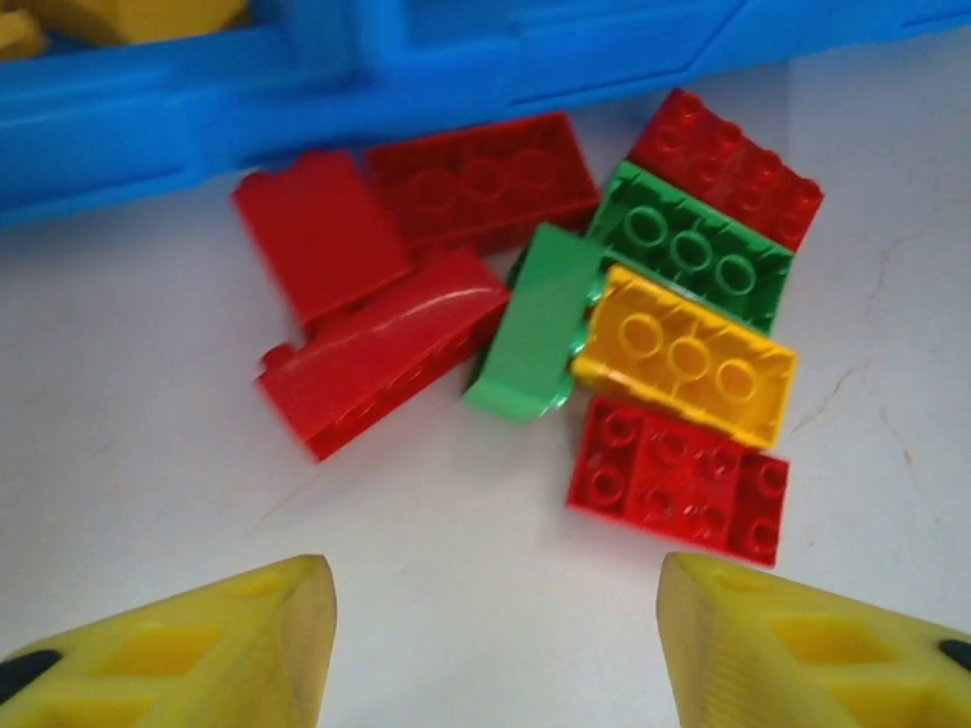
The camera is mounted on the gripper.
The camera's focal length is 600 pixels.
Q1. In the camera view, is neither 'the gripper is right of the red brick at <680, 478>' nor 'the red brick at <680, 478> is left of the gripper' false?
A1. no

Q2. If the gripper closed right now aiming at the yellow brick at <686, 352>, on which side of the gripper, from the camera's view, would the yellow brick at <686, 352> be left behind, right or left?
A2. right

Q3. If the red brick at <680, 478> were pushed directly away from the centre of the photo, which way would it move in the image, right or left?
A3. right

Q4. If a pan meant to centre the yellow brick at <686, 352> went the wrong way, which edge of the view would the yellow brick at <686, 352> drift toward, right or left?
A4. right

Q5. Suppose the green brick at <691, 251> gets nudged to the left in the picture; would it end up more centred?
A5. yes

